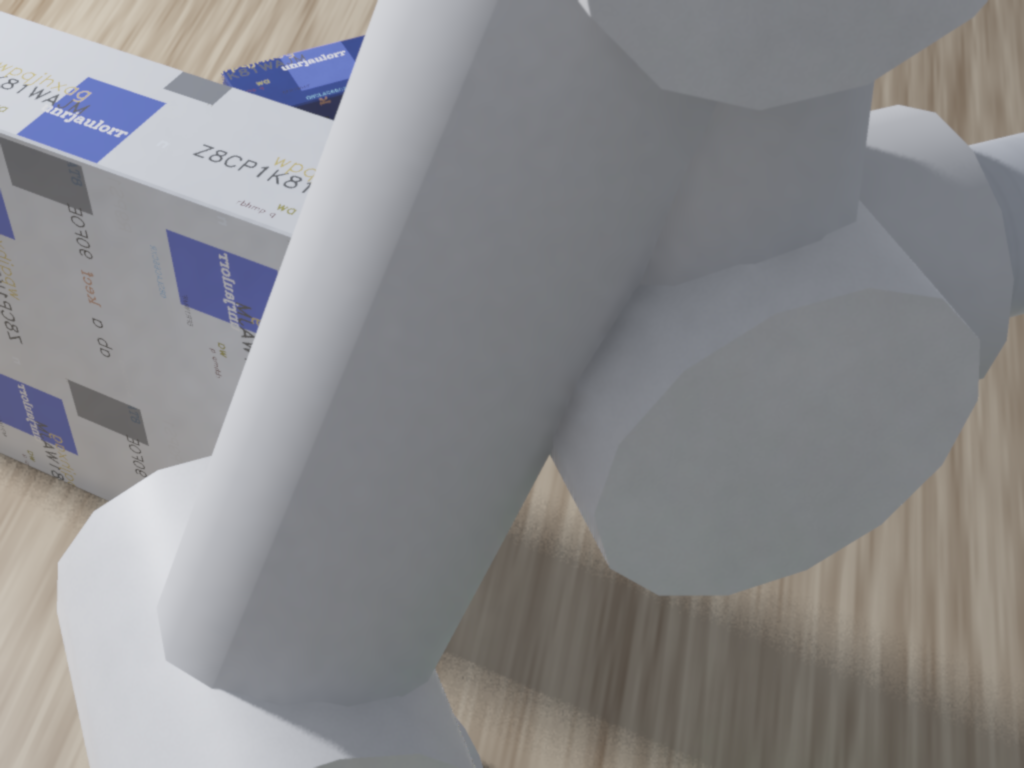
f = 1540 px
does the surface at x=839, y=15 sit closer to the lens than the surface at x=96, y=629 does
yes
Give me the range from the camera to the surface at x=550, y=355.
approx. 13.2 inches
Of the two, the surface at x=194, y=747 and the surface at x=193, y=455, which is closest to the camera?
the surface at x=194, y=747
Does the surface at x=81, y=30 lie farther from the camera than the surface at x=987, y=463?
yes
